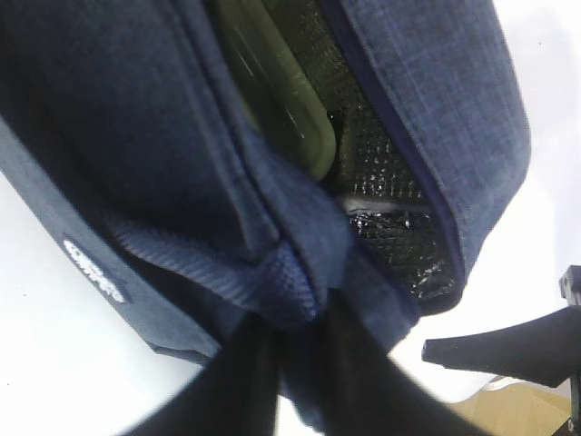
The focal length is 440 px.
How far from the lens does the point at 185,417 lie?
65 mm

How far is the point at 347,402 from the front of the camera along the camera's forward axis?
0.070 m

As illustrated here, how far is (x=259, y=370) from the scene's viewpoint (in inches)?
3.16

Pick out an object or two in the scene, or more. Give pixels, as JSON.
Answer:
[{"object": "lunch box", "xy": [282, 101]}]

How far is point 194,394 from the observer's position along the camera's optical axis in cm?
7.1

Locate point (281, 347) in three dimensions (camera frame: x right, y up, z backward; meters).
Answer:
(-0.002, -0.030, -0.094)

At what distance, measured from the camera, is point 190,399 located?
0.230 feet

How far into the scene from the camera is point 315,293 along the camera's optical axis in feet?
0.301

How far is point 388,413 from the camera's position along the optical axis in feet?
0.216

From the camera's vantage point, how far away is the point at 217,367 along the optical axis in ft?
0.262

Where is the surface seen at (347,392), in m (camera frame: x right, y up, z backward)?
(0.009, -0.030, -0.073)
